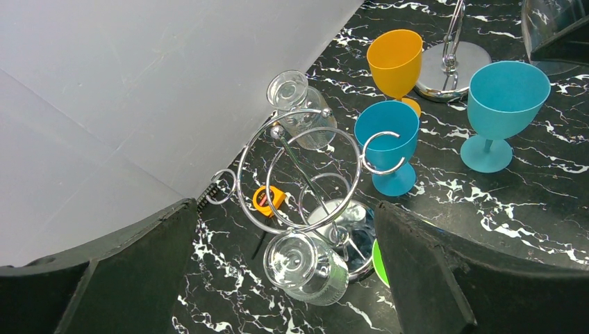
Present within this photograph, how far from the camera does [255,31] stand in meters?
0.614

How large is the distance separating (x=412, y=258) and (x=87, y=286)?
3.79 inches

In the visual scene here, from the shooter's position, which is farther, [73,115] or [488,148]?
[488,148]

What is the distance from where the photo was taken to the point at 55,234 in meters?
0.493

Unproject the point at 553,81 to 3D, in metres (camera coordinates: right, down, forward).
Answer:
(0.462, -0.155, 0.518)

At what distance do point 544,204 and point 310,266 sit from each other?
394mm

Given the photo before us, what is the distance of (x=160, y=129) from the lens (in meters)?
0.551

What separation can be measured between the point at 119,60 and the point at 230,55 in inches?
8.14

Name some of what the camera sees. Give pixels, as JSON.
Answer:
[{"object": "small orange tape measure", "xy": [278, 195]}]

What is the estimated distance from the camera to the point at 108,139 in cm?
49.2

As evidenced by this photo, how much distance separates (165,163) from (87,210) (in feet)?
0.504

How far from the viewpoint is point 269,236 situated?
1.901 ft

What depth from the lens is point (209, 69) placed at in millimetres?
574

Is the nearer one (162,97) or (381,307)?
(381,307)

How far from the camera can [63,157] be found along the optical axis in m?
0.456

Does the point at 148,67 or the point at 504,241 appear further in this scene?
the point at 148,67

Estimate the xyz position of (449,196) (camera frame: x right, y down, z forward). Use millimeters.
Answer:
(265, 44, 493)

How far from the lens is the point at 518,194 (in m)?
0.457
